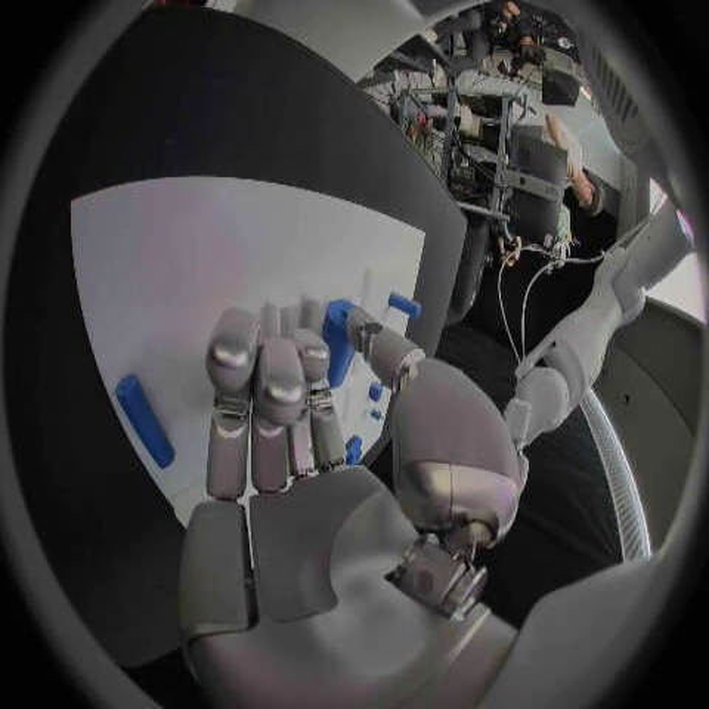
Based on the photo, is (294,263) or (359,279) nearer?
(294,263)

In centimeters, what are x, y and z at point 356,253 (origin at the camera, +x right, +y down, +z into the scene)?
(0.8, -7.9, 18.4)

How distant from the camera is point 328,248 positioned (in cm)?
15.7

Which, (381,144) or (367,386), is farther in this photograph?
(367,386)

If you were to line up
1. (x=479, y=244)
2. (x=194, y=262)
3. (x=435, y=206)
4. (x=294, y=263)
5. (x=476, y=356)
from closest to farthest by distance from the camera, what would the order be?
(x=194, y=262), (x=294, y=263), (x=435, y=206), (x=479, y=244), (x=476, y=356)

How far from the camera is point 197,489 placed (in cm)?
12.2

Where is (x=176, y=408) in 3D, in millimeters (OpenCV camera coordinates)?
(-112, 29, 97)

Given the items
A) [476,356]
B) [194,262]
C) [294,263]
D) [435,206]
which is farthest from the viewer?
[476,356]

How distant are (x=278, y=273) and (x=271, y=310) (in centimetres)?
2.2

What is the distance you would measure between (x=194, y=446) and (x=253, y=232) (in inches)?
5.07

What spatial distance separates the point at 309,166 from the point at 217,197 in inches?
2.72

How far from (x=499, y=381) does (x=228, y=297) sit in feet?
7.659

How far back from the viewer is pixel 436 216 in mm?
315

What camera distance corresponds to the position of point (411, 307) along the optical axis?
0.239m

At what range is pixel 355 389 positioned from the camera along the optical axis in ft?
0.908

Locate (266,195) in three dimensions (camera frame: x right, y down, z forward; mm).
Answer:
(-52, -80, 103)

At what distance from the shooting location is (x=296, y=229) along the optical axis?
128 millimetres

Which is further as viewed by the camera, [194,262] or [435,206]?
[435,206]

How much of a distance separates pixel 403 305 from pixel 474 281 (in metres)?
1.342

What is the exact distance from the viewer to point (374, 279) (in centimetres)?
22.1

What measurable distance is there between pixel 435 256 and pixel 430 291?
2.81 inches

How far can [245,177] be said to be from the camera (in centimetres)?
8.9

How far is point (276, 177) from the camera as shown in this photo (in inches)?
4.09
